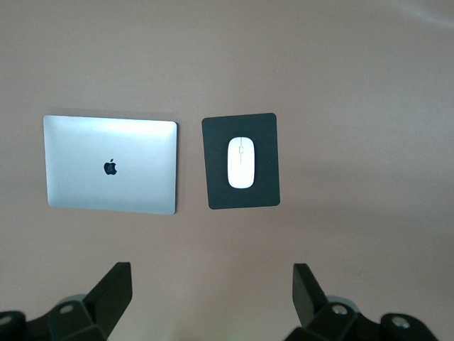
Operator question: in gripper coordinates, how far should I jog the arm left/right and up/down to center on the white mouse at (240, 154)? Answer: right 3.3 centimetres / up 6.5 centimetres
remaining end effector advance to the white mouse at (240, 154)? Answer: 44.1 centimetres
